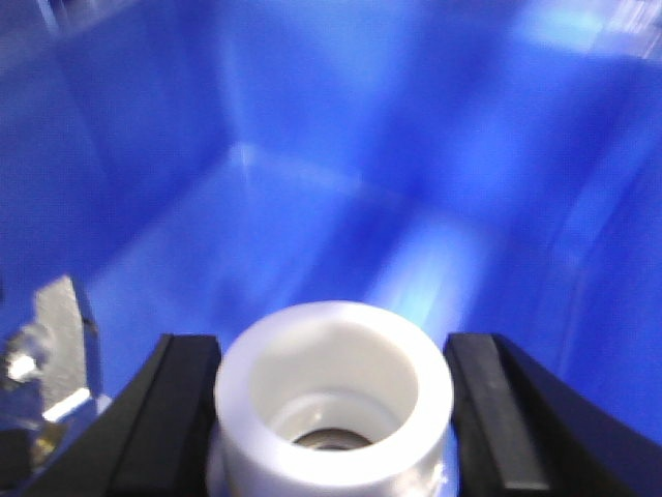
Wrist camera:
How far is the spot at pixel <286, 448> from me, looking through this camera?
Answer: about 8.2 centimetres
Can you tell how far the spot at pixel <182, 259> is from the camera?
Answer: about 37.7 centimetres
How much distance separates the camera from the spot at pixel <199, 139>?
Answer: about 40.0 centimetres
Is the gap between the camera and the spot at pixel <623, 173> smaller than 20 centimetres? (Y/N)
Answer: N
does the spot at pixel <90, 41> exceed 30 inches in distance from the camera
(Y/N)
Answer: N
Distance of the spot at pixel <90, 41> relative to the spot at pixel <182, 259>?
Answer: about 15.5 centimetres
